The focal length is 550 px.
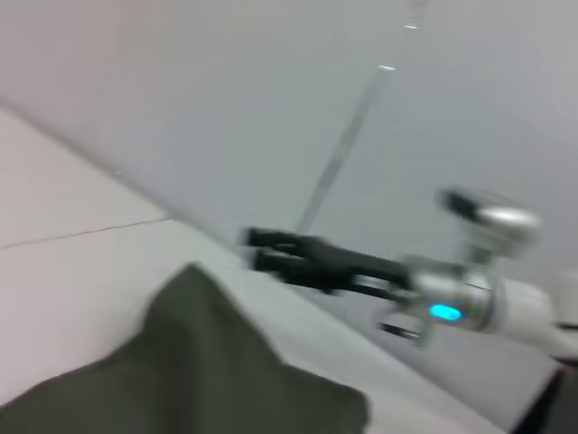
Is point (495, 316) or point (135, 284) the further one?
point (135, 284)

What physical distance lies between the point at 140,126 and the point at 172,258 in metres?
0.242

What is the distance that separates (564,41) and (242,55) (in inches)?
16.47

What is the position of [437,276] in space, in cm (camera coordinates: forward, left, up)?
(50.2, -14.0, -5.1)

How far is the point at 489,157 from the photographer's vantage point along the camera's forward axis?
2.363 feet

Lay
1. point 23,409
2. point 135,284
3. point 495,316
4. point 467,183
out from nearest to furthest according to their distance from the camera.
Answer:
1. point 23,409
2. point 495,316
3. point 135,284
4. point 467,183

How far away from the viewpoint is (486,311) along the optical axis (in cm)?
49.6

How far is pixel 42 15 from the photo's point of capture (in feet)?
2.836

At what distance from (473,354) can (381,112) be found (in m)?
0.353

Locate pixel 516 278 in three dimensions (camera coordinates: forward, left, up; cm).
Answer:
(73.0, -30.6, -7.7)

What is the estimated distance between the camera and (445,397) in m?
0.753

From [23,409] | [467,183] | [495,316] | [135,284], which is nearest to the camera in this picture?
[23,409]

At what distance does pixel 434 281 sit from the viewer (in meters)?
0.498

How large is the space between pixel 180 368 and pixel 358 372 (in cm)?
31.0

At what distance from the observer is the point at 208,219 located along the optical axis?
839 millimetres

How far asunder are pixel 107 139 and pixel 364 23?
42.5 cm

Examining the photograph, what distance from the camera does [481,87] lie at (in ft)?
2.337

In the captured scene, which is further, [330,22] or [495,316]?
[330,22]

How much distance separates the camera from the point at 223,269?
0.777 m

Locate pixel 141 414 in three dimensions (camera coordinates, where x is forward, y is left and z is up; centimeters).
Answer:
(39.5, 10.1, -13.8)

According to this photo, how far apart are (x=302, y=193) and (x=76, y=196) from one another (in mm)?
313

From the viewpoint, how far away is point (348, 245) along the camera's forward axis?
2.576ft

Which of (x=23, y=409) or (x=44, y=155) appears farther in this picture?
(x=44, y=155)
